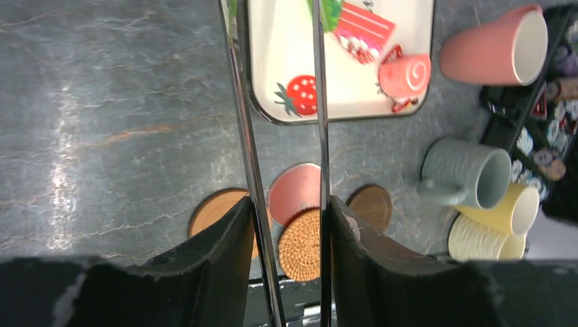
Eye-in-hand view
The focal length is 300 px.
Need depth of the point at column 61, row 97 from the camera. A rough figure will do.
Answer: 23 cm
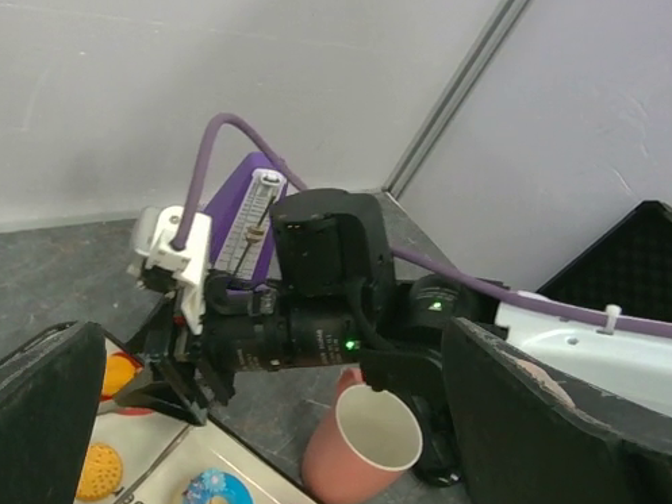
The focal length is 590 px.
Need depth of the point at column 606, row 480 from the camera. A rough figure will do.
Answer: 8 cm
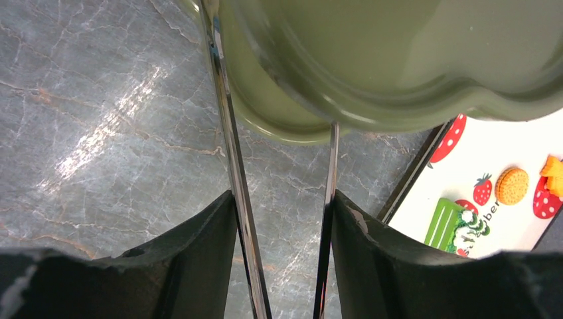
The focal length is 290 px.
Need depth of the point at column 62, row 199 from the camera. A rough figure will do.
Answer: 21 cm
